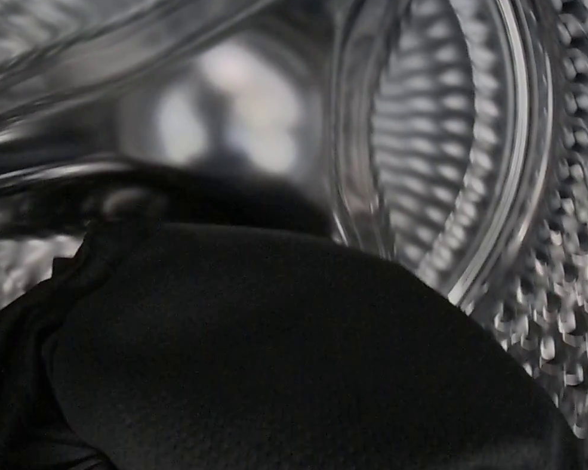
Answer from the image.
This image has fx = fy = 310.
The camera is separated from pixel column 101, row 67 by 0.121 m.
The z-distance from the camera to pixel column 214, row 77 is 0.136 m.
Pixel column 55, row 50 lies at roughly 0.111 m from the camera.
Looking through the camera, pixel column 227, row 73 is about 0.136 m away.
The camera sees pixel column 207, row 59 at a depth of 0.132 m.
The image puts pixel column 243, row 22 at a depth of 0.130 m.
